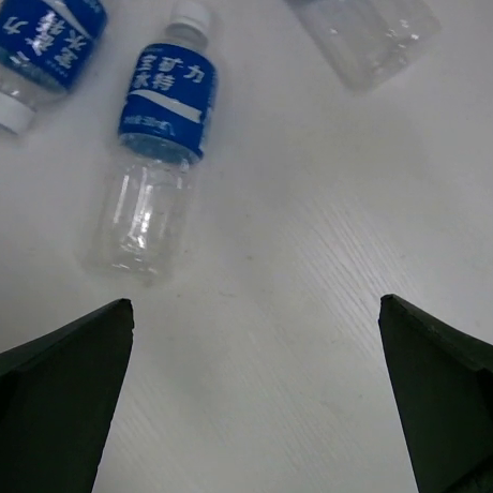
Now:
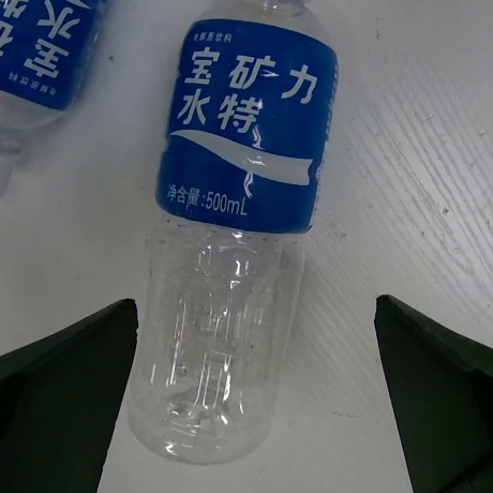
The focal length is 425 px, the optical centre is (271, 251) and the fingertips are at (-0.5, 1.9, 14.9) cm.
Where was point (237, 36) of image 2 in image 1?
[165, 49]
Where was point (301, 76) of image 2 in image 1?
[194, 70]
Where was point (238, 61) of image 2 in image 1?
[164, 59]
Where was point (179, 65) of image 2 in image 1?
[136, 66]
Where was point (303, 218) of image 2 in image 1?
[196, 141]
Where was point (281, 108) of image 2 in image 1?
[184, 82]
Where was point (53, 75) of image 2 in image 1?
[67, 67]
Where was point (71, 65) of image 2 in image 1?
[77, 65]
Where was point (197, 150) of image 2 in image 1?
[142, 99]
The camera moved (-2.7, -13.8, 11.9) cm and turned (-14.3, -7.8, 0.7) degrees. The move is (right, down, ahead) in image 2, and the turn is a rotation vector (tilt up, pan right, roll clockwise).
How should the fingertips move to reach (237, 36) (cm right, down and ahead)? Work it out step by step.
In image 1: (165, 49)
Lens distortion: small
With the camera's turn undone = (165, 49) rotated by (14.3, 7.8, -0.7) degrees = (209, -92)
Parallax in y = -92 − 36 = -128 px
Pixels from centre = -92 − 251 = -343 px
Depth = (focal length × move down − pixels from centre × move ahead) / parallax = (425 × (-13.8) − (-343) × 11.9) / (-128) = (-5865 − (-4081.7)) / (-128) = -1783.3 / (-128) = 13.9 cm
Right of the camera = (x − centre x) × depth / focal length = (237 − 271) × 13.9 / 425 = -1.1 cm
Down from the camera = (y − centre y) × depth / focal length = (36 − 251) × 13.9 / 425 = -7.0 cm
Offset = (right, down, depth) − fingertips = (-1.1, -7.0, 13.9) − (-0.5, 1.9, 14.9) = (-0.6, -8.9, -1.0) cm
Would closing now pinch that exact spot? no
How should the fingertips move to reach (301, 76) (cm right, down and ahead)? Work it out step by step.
In image 1: (194, 70)
Lens distortion: small
With the camera's turn undone = (194, 70) rotated by (14.3, 7.8, -0.7) degrees = (242, -68)
Parallax in y = -68 − 76 = -144 px
Pixels from centre = -68 − 251 = -319 px
Depth = (focal length × move down − pixels from centre × move ahead) / parallax = (425 × (-13.8) − (-319) × 11.9) / (-144) = (-5865 − (-3796.1)) / (-144) = -2068.9 / (-144) = 14.4 cm
Right of the camera = (x − centre x) × depth / focal length = (301 − 271) × 14.4 / 425 = 1.0 cm
Down from the camera = (y − centre y) × depth / focal length = (76 − 251) × 14.4 / 425 = -5.9 cm
Offset = (right, down, depth) − fingertips = (1.0, -5.9, 14.4) − (-0.5, 1.9, 14.9) = (1.5, -7.8, -0.5) cm
Would closing now pinch that exact spot? no
